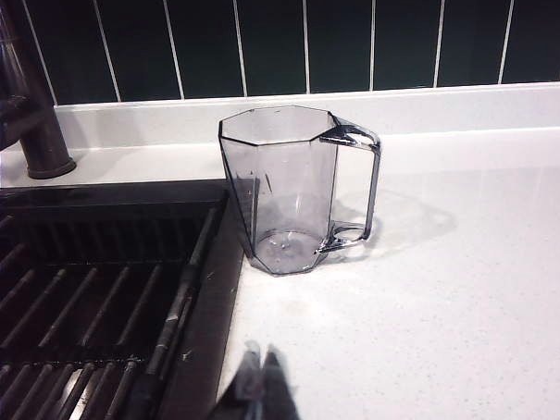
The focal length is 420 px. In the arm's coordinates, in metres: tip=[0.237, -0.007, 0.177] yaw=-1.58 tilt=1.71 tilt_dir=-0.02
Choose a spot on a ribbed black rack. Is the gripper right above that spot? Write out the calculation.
Ribbed black rack: at (84, 319)
Spot straight below the gripper: below the picture
Error right in the picture ≈ -0.187 m
Error up in the picture ≈ 0.212 m
Picture right, in the arm's axes = (cos(yaw), sin(yaw)) = (cos(-1.58), sin(-1.58)) = (-0.009, -1.000)
Picture up, in the arm's axes = (-sin(yaw), cos(yaw)) = (1.000, -0.009)
Move = error right * picture right + error up * picture up = -0.187 * (-0.009, -1.000) + 0.212 * (1.000, -0.009) = (0.214, 0.185) m
Target = tip + move = (0.237, -0.007) + (0.214, 0.185) = (0.451, 0.178) m
Length of the move = sqrt(0.214^2 + 0.185^2) = 0.283 m
Lined up (within 0.02 m)? 0.283 >= 0.02, so no
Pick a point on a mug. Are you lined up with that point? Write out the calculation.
Mug: at (292, 189)
Spot straight below the gripper: below the picture
Error right in the picture ≈ -0.002 m
Error up in the picture ≈ 0.171 m
Picture right, in the arm's axes = (cos(yaw), sin(yaw)) = (cos(-1.58), sin(-1.58)) = (-0.009, -1.000)
Picture up, in the arm's axes = (-sin(yaw), cos(yaw)) = (1.000, -0.009)
Move = error right * picture right + error up * picture up = -0.002 * (-0.009, -1.000) + 0.171 * (1.000, -0.009) = (0.171, 0.000) m
Target = tip + move = (0.237, -0.007) + (0.171, 0.000) = (0.408, -0.007) m
Length of the move = sqrt(0.171^2 + 0.000^2) = 0.171 m
Lined up (within 0.02 m)? 0.171 >= 0.02, so no
